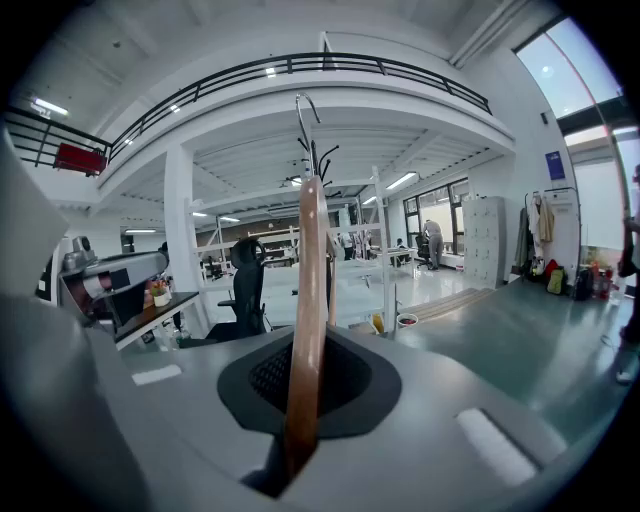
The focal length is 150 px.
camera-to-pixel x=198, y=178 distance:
2.1 metres
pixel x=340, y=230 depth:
1.3 metres
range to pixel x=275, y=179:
3.3 metres
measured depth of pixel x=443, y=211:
3.9 metres
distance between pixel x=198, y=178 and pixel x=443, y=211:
6.2 metres
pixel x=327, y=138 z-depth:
2.0 metres
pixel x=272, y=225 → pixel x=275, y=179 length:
2.0 metres
